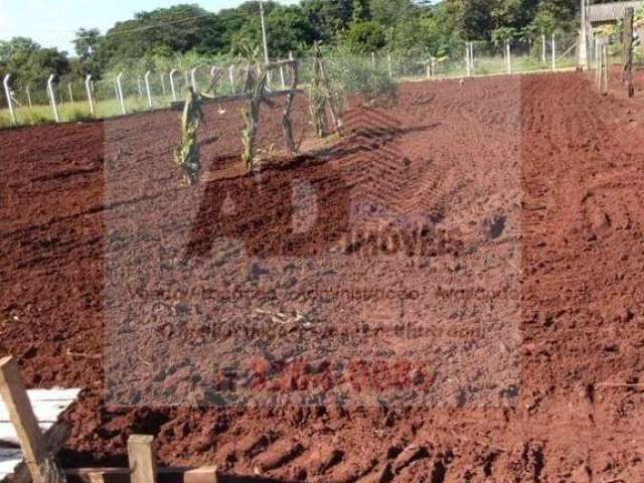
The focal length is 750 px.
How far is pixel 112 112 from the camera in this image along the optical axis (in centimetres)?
2559

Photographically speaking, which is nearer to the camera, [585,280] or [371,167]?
[585,280]

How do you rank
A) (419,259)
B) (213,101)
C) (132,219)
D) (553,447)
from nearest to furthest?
(553,447) → (419,259) → (132,219) → (213,101)

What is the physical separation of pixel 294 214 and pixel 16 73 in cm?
3689

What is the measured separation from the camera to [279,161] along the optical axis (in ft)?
39.3

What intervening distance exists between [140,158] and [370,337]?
9.25m

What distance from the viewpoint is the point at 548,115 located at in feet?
53.9

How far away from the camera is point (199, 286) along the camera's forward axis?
6016mm

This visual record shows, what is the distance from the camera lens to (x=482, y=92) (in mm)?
25000

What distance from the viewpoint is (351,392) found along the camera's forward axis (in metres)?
4.24

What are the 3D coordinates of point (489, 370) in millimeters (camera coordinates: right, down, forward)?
(983, 758, 4398)

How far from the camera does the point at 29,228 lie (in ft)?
27.5

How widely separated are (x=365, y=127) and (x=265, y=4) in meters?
48.3

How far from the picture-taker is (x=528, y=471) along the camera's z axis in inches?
135

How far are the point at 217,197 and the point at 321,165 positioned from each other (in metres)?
2.54

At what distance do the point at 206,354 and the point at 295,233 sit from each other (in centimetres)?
296

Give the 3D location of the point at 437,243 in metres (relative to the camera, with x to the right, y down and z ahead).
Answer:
(1.06, 0.01, 6.89)

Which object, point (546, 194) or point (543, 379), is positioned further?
point (546, 194)

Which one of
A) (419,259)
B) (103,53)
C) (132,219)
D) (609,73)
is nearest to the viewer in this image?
(419,259)

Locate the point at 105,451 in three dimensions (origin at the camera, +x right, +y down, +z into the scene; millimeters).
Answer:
(-1094, 1058, 3781)

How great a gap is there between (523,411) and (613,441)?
0.48m

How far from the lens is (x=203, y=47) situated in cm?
5322
